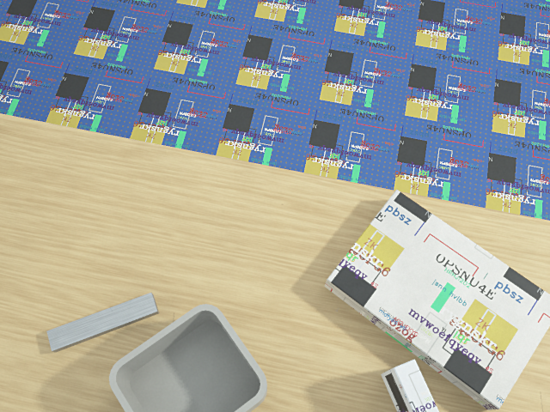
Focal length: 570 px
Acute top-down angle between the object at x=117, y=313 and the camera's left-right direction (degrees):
21
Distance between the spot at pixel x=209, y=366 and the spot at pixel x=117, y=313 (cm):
8.9
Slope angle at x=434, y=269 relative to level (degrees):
0
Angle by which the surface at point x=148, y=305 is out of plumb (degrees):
90
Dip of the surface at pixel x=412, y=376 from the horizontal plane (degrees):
0
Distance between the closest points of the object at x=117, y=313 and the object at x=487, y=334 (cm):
14.2
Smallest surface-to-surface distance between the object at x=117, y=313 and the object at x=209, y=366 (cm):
2.5
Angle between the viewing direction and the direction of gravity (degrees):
21
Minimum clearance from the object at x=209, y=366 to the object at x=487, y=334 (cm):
8.6
